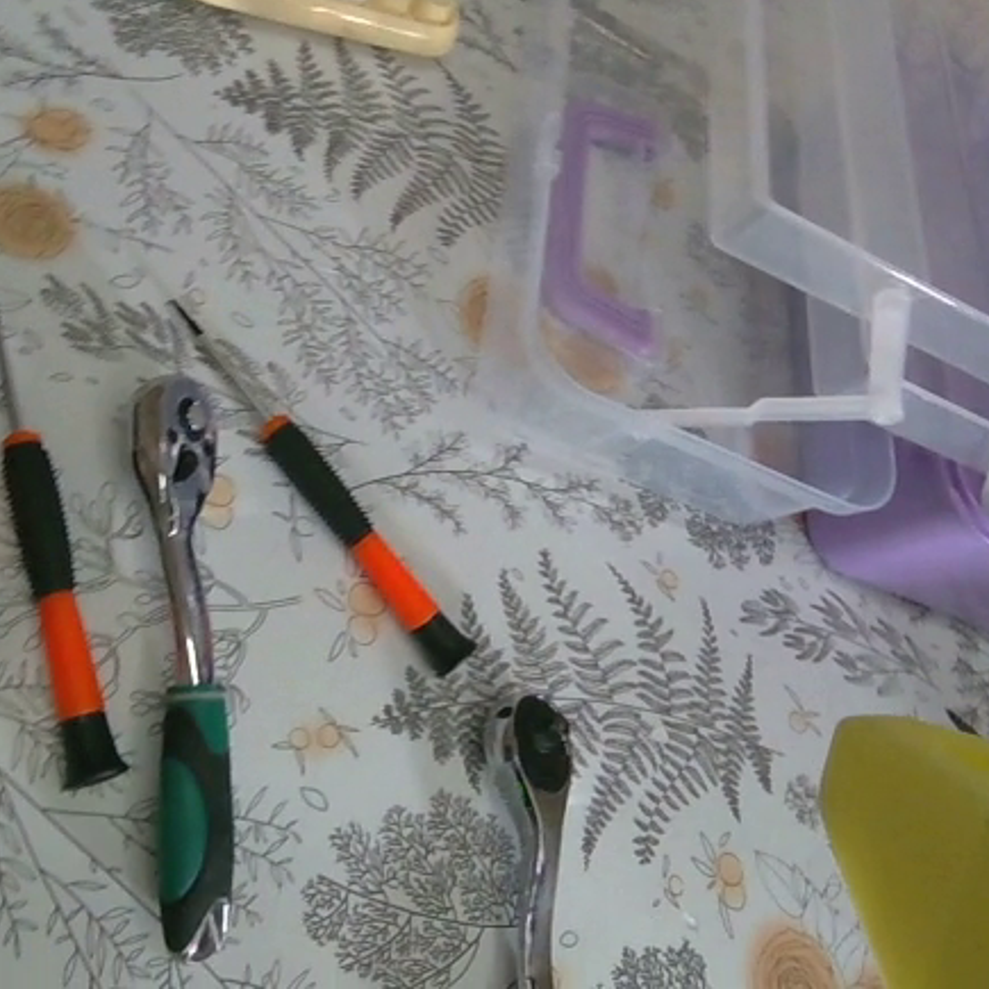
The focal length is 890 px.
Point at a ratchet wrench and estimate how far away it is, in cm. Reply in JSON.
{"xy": [528, 744], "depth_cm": 26.1}
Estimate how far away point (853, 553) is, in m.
0.35
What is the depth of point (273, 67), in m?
0.34
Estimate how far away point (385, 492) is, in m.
0.29
